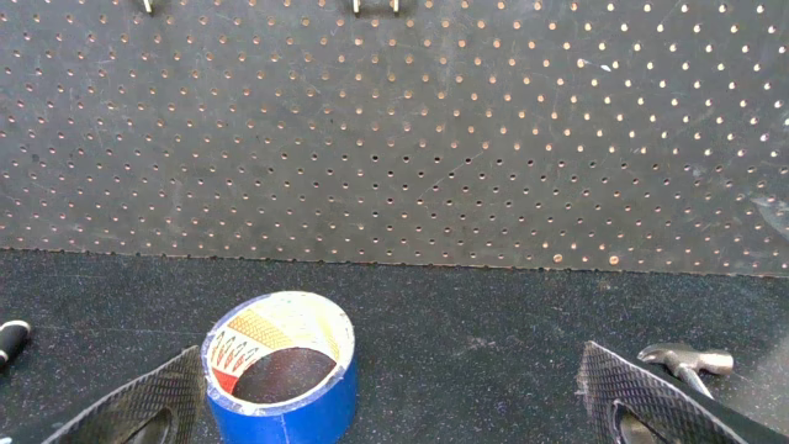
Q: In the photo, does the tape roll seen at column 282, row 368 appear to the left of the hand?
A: Yep.
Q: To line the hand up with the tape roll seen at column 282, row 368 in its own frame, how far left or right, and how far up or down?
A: 78 mm left, 145 mm down.
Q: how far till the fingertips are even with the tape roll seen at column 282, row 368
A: 124 mm.
